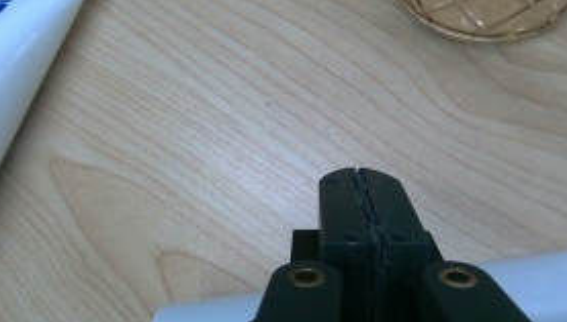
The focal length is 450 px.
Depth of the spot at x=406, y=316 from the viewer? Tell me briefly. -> The z-distance from the camera to the spot at x=406, y=316 is 75 millimetres.
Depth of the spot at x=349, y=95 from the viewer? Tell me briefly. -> The z-distance from the camera to the spot at x=349, y=95 is 148 millimetres.
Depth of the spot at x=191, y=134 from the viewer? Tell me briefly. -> The z-distance from the camera to the spot at x=191, y=134 is 153 millimetres.
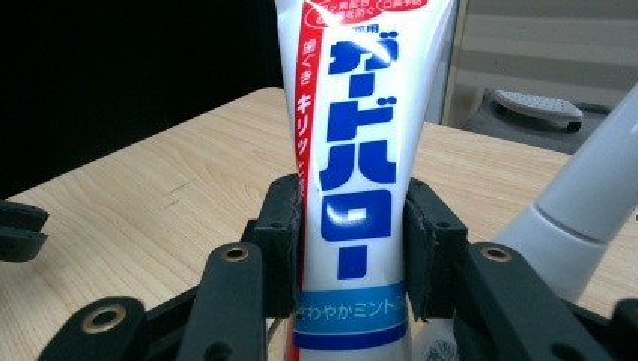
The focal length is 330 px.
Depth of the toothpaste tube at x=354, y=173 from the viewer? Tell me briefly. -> The z-distance from the camera to the toothpaste tube at x=354, y=173 is 87 millimetres.
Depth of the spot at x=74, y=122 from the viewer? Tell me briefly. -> The z-distance from the camera to the spot at x=74, y=122 is 992 millimetres.
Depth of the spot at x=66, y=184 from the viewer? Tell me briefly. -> The z-distance from the camera to the spot at x=66, y=184 is 371 millimetres.
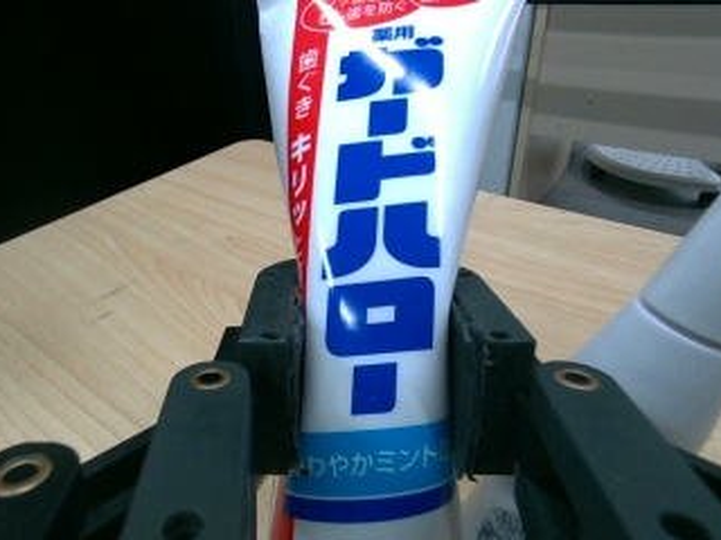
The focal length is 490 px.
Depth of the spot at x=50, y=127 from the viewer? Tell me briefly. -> The z-distance from the camera to the spot at x=50, y=127 is 1055 millimetres.
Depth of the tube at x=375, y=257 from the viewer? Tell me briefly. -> The z-distance from the camera to the tube at x=375, y=257 is 86 millimetres.
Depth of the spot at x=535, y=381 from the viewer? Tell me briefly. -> The z-distance from the camera to the spot at x=535, y=381 is 72 millimetres.
